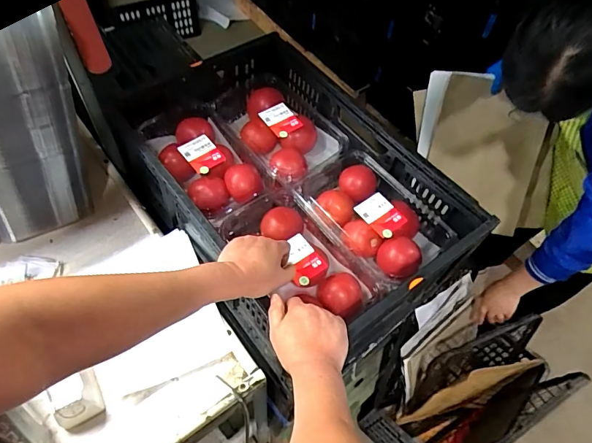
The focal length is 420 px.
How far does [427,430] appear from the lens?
1349 millimetres

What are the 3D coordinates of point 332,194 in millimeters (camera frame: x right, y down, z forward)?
(68, -50, 783)

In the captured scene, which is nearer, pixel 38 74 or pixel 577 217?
pixel 38 74

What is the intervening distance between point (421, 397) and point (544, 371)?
1.318 feet

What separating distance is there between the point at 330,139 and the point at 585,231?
1.731 ft

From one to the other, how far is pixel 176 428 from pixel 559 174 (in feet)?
3.738

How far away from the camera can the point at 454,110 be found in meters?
1.217

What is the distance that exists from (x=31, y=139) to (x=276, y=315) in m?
0.471

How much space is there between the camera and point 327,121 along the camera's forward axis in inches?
34.86

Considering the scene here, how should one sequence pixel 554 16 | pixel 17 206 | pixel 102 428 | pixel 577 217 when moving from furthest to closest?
pixel 577 217 > pixel 17 206 > pixel 102 428 > pixel 554 16

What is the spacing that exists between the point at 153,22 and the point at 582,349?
1.870 meters

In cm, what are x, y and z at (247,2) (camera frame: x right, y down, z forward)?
(-30.1, -135.6, 259.8)

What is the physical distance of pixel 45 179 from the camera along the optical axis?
721 millimetres

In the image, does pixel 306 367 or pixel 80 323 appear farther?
pixel 306 367

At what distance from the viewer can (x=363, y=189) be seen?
2.599 feet

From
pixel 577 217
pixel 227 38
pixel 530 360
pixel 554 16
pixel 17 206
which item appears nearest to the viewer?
pixel 554 16

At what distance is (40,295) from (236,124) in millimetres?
642

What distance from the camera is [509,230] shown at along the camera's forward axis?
1.253 metres

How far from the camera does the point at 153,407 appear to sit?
25.45 inches

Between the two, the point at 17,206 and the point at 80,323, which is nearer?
the point at 80,323

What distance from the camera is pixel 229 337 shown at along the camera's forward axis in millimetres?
700

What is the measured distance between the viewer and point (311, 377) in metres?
0.447

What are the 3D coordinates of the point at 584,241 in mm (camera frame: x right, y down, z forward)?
(565, 40, 837)
